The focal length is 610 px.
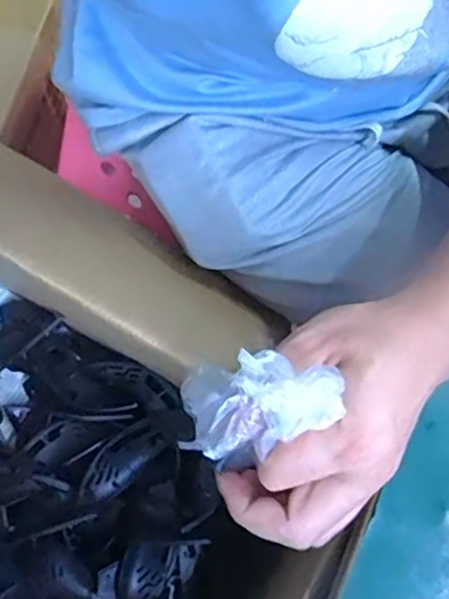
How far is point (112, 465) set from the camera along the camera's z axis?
1.510 feet

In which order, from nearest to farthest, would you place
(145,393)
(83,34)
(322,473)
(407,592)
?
(322,473), (407,592), (83,34), (145,393)

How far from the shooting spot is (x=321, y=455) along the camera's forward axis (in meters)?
0.279

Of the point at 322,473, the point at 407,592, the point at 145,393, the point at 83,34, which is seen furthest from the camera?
the point at 145,393

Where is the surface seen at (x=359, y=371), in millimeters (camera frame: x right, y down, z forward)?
(63, 33, 286)

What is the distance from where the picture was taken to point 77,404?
0.482 meters

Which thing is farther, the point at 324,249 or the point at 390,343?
the point at 324,249

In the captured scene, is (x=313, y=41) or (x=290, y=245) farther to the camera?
(x=290, y=245)

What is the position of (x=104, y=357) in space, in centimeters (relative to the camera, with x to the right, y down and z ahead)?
(-9.6, 4.7, 49.1)

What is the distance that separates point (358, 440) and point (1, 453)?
1.010 ft

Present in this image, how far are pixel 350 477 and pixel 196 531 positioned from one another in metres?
0.182

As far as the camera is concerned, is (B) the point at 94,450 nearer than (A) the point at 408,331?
No

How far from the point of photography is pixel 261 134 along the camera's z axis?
439mm

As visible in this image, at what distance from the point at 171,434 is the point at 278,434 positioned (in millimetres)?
206

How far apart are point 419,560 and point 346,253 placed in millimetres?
202

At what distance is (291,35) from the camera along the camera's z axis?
30.2 centimetres

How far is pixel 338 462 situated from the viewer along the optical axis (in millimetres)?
278

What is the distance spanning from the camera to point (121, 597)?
1.402ft

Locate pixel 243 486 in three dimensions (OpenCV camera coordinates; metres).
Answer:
(0.009, 0.094, 0.306)

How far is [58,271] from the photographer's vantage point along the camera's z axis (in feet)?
1.286

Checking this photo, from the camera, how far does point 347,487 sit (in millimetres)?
283

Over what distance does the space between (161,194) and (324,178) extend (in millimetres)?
121

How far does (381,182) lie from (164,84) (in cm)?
16.8
